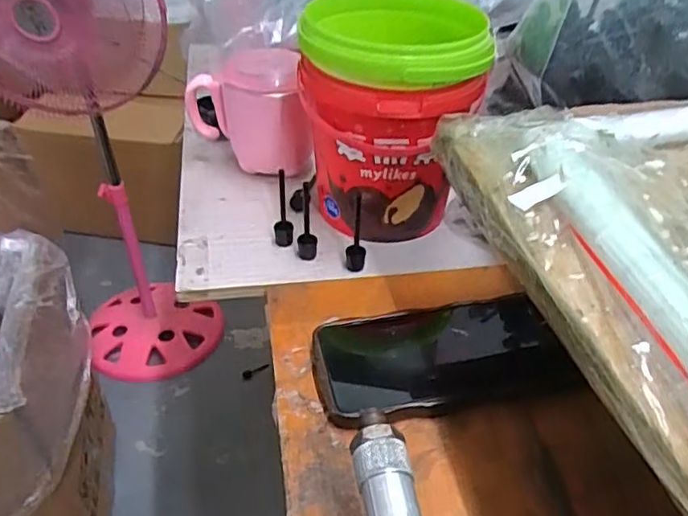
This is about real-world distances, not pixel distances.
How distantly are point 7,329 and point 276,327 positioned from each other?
20.32 inches

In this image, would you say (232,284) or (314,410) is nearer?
(314,410)

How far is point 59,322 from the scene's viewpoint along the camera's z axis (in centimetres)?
83.3

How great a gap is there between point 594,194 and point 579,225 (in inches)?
0.74

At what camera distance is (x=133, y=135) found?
1642 mm

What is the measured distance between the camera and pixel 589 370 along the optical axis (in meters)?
0.217

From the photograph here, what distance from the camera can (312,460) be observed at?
1.076ft

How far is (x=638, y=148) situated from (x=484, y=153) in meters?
0.076

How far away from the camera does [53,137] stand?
1.484 metres

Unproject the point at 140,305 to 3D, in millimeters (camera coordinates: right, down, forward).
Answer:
(-465, 111, 1414)

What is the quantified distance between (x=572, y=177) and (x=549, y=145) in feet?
0.092

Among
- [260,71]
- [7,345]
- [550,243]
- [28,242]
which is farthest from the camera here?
[28,242]

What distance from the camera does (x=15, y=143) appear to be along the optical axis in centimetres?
123.0

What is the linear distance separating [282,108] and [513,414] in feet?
1.016

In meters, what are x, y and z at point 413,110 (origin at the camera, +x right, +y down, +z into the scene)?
(0.046, -0.095, 0.412)

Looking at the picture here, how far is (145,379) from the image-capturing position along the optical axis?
1.329 metres

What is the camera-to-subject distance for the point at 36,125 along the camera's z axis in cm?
147.4

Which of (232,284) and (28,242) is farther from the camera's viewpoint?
(28,242)

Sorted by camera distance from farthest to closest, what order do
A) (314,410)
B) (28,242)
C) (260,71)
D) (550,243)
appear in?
(28,242), (260,71), (314,410), (550,243)

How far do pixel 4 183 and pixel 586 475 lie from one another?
3.854 ft

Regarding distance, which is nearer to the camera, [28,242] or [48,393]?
[48,393]

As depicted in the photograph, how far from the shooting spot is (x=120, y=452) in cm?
115.2

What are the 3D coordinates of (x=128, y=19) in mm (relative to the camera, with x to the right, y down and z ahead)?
(-375, -412, 1124)
